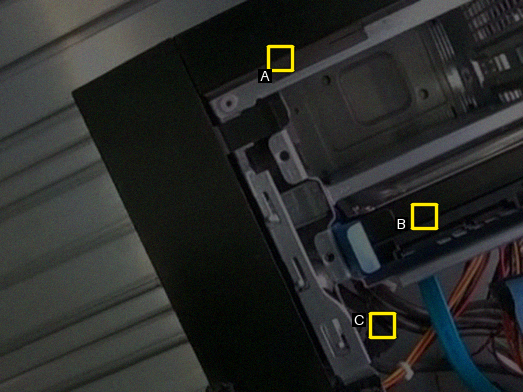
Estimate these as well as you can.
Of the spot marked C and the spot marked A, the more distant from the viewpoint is the spot marked C.
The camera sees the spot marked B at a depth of 18.4 cm.
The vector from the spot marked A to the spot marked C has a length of 16.5 cm.
